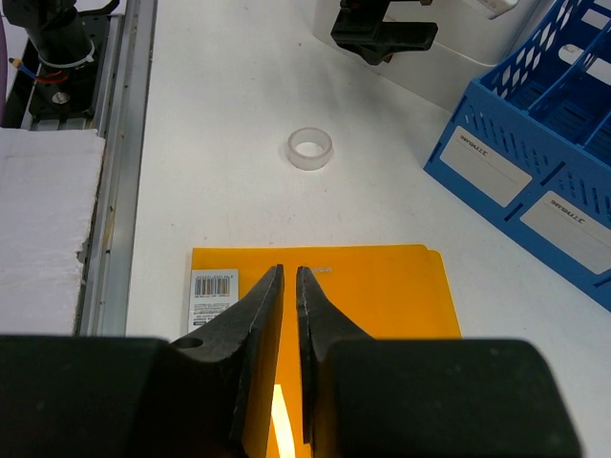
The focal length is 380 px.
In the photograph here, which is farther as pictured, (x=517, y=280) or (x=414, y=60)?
(x=414, y=60)

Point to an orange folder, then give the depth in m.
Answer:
(372, 286), 0.362 m

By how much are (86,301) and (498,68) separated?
0.445 m

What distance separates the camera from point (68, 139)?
16.76 inches

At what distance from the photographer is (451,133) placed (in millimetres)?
384

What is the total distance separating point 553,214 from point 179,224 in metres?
0.365

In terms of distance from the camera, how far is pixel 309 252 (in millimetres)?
375

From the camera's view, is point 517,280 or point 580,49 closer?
point 517,280

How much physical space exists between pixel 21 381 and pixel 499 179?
411 mm

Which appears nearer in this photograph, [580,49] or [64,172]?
[64,172]

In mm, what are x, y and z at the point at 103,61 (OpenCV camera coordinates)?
(-271, -232, 495)

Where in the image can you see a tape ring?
(311, 148)

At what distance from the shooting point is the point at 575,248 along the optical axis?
356mm

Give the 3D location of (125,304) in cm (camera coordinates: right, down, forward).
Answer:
(-16.4, 6.4, 33.9)

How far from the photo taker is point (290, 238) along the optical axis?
38.4 centimetres

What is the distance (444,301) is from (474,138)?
0.162 metres

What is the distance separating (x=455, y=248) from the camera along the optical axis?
0.394 metres

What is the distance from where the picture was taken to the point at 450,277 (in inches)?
14.82

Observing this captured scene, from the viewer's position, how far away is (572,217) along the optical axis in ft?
1.111

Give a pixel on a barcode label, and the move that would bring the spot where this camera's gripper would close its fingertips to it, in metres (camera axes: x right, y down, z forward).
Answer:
[212,286], offset (-0.078, 0.031, 0.190)
